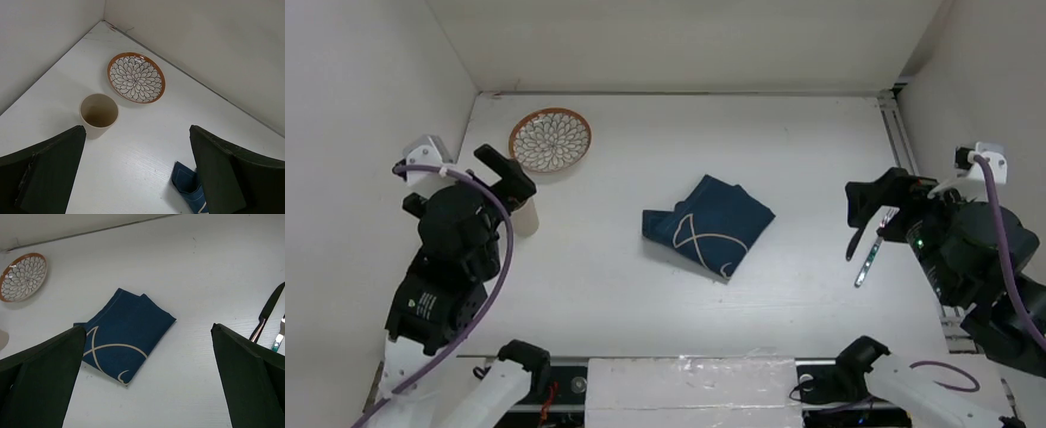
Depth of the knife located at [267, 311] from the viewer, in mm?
505mm.
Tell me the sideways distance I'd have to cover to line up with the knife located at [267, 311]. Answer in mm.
Right by 264mm.
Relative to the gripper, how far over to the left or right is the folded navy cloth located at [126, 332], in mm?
Left by 68mm.
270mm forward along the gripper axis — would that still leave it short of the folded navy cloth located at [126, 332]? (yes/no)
No.
